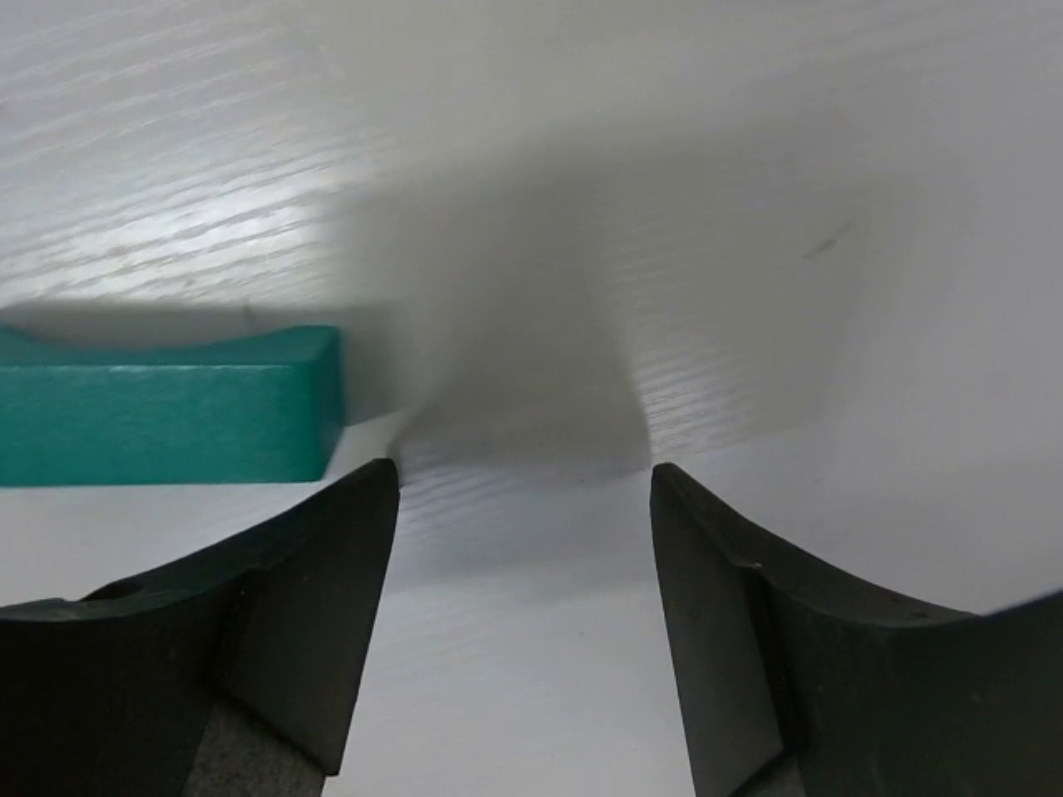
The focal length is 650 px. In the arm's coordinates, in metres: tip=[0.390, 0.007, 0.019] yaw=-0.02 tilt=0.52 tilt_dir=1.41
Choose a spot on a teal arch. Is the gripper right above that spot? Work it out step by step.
Teal arch: pixel (166, 404)
Where the gripper would land: (520, 470)
Gap right in the image ≈ -0.063 m
Gap up in the image ≈ 0.029 m
Image right, in the arm's axes = (cos(yaw), sin(yaw)) = (cos(-0.02), sin(-0.02)) = (1.000, -0.020)
Image up, in the arm's axes = (-sin(yaw), cos(yaw)) = (0.020, 1.000)
Move = gap right × image right + gap up × image up = -0.063 × (1.000, -0.020) + 0.029 × (0.020, 1.000) = (-0.062, 0.030) m
New position = tip + move = (0.390, 0.007) + (-0.062, 0.030) = (0.328, 0.037) m
Length of the move = √((-0.062)² + 0.030²) = 0.069 m
Lined up (within 0.02 m)? 0.069 ≥ 0.02, so no
